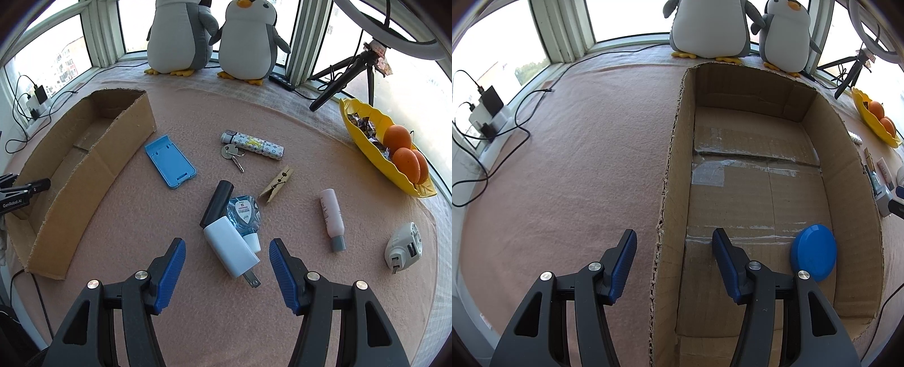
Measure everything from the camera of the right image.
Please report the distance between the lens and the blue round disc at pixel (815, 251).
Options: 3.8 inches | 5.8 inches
3.8 inches
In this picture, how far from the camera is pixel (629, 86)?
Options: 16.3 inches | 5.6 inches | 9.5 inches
9.5 inches
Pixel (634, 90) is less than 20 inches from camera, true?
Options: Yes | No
Yes
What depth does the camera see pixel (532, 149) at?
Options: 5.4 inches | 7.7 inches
7.7 inches
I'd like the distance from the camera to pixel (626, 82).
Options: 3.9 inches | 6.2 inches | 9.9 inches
9.9 inches
